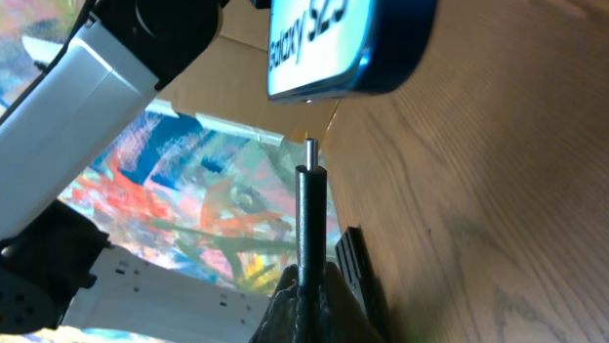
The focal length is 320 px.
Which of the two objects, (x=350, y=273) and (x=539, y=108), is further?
(x=350, y=273)

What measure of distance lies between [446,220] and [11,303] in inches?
15.99

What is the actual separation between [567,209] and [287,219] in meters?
0.858

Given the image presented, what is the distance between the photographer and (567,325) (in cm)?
22.8

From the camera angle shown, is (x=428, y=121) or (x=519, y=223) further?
(x=428, y=121)

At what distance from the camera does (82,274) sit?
0.915 feet

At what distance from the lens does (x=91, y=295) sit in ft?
0.889

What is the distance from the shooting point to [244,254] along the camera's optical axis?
3.748 feet

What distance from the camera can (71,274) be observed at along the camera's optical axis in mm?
274

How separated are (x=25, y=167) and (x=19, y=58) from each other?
27.11 inches

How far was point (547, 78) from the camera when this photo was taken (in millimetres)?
285

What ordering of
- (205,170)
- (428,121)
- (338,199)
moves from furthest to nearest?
1. (205,170)
2. (338,199)
3. (428,121)

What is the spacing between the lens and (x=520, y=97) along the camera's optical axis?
12.09 inches

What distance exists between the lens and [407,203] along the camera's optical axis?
43.9 cm

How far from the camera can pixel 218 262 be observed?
3.800 feet

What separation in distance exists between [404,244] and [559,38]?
0.276 meters

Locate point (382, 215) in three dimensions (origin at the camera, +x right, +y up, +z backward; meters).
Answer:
(0.120, -0.068, -0.492)

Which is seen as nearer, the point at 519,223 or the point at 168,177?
the point at 519,223

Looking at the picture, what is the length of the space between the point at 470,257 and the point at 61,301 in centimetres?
37.4

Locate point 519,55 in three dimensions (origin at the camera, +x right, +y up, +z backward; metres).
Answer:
(0.219, 0.118, -0.320)

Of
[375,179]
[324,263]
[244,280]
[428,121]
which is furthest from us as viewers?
[244,280]

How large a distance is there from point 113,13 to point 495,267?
0.355 metres

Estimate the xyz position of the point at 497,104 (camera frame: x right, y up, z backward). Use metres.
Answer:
(0.203, 0.071, -0.332)
